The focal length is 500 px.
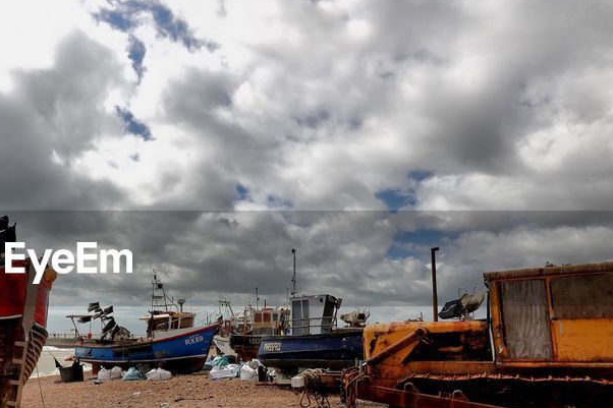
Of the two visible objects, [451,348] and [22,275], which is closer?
[22,275]

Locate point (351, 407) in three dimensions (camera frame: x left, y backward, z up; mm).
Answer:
(-853, -11119, -4514)

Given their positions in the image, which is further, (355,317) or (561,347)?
(355,317)

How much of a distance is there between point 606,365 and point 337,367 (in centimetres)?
1007

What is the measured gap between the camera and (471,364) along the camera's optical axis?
10842 mm

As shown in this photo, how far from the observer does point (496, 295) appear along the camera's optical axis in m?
11.0

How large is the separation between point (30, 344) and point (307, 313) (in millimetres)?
20249

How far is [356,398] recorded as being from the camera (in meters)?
11.1

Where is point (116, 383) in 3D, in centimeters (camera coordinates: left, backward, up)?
(916, -2192, -877)

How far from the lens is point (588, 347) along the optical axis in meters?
10.4

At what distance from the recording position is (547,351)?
34.5ft

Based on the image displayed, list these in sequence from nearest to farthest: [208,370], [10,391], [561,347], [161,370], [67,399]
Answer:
[10,391] < [561,347] < [67,399] < [161,370] < [208,370]

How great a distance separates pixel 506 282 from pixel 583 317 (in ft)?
4.29

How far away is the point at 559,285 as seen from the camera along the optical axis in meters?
10.7

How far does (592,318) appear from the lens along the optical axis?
10518 mm

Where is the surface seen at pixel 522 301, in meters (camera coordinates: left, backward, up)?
(-3.84, -10.84, -1.99)

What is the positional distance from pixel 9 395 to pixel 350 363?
46.3 feet

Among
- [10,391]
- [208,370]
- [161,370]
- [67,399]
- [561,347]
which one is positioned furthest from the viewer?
[208,370]

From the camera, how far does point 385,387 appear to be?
10938 mm

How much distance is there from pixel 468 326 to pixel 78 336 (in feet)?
83.1

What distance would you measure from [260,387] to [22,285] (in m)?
14.1

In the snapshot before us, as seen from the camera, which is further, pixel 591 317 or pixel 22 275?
pixel 591 317

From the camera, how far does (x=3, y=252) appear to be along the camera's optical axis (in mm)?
6795
